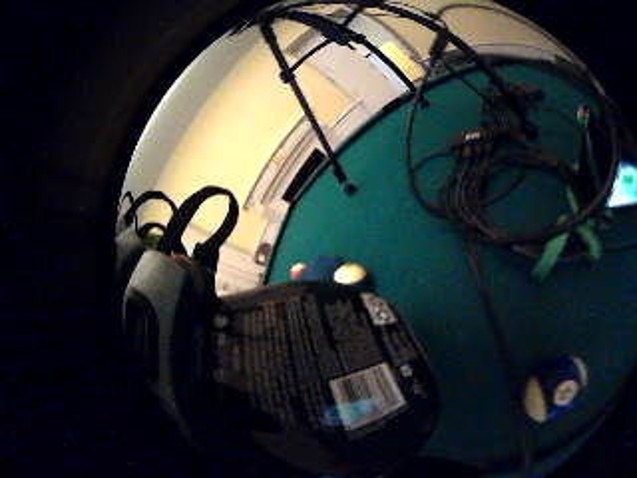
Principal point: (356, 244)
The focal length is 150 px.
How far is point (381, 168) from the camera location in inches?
15.43

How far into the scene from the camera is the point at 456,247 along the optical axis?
0.165 meters

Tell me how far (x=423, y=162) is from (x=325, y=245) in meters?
0.317

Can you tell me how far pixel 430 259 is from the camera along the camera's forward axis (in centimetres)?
18.5

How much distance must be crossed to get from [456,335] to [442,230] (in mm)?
135

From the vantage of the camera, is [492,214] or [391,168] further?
[391,168]

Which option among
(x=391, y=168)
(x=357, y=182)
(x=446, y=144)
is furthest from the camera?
(x=357, y=182)

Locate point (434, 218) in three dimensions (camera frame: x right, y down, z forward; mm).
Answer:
(117, -39, 207)

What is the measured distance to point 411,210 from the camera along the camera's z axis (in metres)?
0.248

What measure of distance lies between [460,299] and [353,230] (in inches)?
10.30

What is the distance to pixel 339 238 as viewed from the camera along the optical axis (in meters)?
0.379

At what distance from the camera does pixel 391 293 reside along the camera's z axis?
8.13 inches

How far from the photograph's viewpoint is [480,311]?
11.5cm

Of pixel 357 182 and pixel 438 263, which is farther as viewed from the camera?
pixel 357 182

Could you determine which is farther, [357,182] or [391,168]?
[357,182]

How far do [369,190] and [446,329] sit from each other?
0.347 m

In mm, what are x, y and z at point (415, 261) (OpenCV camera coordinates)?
(82, 24, 202)

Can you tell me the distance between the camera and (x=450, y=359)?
0.370ft

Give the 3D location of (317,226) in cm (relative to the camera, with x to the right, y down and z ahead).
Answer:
(-13.9, -6.6, 52.9)

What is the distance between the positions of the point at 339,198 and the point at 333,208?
41 millimetres

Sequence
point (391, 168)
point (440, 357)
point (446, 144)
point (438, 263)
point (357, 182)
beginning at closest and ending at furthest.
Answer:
point (440, 357)
point (438, 263)
point (446, 144)
point (391, 168)
point (357, 182)

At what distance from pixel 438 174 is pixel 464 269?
173 millimetres

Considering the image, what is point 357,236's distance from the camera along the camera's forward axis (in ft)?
1.076
